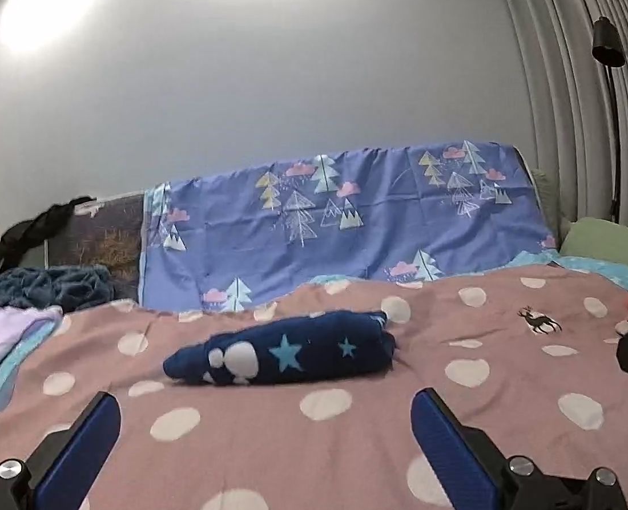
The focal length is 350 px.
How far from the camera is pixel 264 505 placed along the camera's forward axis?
266 millimetres

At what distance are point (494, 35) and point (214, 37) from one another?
126.8cm

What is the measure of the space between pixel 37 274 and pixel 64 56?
1.08 m

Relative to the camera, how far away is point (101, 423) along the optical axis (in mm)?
84

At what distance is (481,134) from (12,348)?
1.77 meters

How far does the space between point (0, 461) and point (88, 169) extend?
1300 millimetres

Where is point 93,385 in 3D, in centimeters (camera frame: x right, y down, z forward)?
(-40.3, 23.5, 52.2)

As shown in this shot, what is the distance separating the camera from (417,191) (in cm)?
118.4

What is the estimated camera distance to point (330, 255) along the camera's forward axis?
112.4 cm

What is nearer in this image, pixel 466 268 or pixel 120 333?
pixel 120 333

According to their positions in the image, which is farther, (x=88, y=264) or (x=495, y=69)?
(x=495, y=69)

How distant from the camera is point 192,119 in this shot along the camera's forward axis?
126.8 cm

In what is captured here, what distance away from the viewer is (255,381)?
0.53 meters

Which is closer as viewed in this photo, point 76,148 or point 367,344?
point 367,344

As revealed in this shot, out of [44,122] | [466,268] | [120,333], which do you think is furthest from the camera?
[44,122]

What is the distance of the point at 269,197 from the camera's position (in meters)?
1.17

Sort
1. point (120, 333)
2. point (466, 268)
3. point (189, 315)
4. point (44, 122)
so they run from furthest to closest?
point (44, 122)
point (466, 268)
point (189, 315)
point (120, 333)

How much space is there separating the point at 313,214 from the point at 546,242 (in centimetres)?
85.3

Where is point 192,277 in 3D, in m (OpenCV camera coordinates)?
(-0.381, 0.067, 1.064)

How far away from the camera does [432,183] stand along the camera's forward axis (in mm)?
1191

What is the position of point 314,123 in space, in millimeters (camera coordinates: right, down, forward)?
(13, -508, 1296)

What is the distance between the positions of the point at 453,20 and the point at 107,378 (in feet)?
5.95

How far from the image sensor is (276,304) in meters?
0.85
